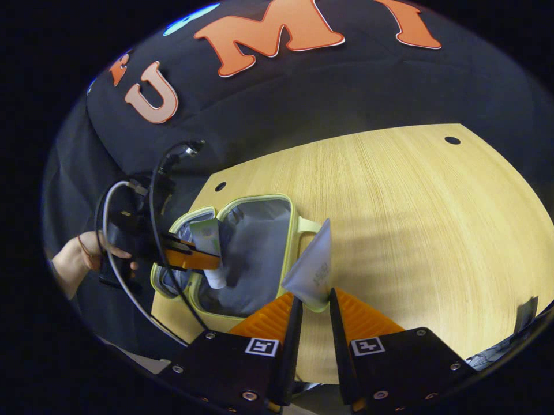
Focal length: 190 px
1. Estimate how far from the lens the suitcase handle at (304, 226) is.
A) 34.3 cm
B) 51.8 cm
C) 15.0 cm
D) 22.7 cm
A
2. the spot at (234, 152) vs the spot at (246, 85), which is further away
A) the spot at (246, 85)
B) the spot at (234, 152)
B
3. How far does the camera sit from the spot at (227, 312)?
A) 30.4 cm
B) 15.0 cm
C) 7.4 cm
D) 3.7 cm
A
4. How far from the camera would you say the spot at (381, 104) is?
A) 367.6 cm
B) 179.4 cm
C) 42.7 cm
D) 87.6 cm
C
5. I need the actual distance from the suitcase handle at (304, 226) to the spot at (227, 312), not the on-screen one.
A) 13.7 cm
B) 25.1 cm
B
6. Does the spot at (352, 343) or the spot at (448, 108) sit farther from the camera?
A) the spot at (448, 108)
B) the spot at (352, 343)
A
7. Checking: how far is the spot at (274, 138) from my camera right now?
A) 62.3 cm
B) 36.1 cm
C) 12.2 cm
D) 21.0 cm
A
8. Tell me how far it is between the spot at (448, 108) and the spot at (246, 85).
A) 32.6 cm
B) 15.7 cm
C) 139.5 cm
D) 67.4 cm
D
